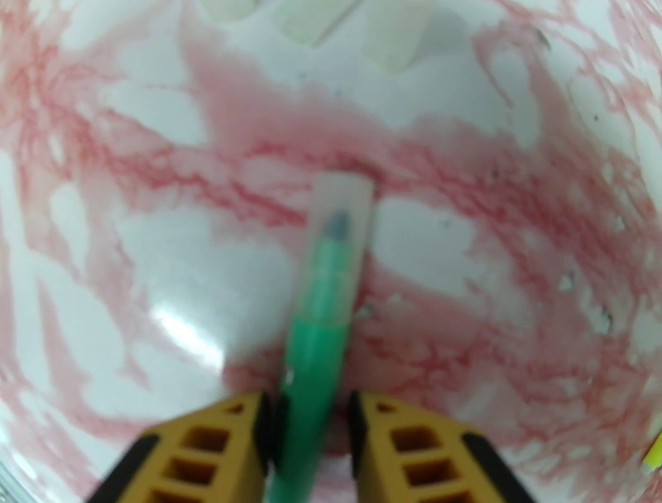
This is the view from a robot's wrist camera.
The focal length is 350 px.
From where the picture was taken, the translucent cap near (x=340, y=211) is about 3 inches away.
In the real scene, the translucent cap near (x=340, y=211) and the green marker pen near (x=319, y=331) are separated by 1 inch, point to point.
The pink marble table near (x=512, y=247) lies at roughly 4 inches from the camera.
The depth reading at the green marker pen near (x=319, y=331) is 3 inches.
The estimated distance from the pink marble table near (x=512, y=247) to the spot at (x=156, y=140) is 4 inches.
